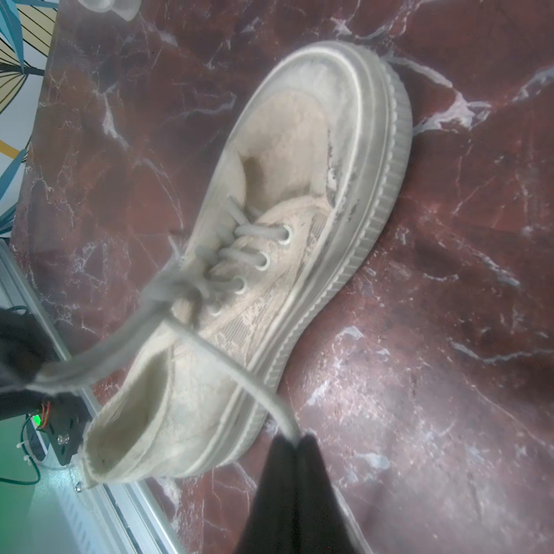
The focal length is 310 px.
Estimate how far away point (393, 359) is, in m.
0.163
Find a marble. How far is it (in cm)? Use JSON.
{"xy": [512, 382], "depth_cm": 13.5}
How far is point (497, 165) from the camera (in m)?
0.141
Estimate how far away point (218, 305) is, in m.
0.151
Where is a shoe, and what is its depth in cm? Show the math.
Location: (296, 206)
Edge pixels: (147, 476), (374, 55)
Span in pixels = sqrt((374 - 147)**2 + (476 - 55)**2) = 478 px
Real span ~ 22.2 cm
Depth = focal length * real span / span in pixels = 310 * 22.2 / 478 = 14.4 cm
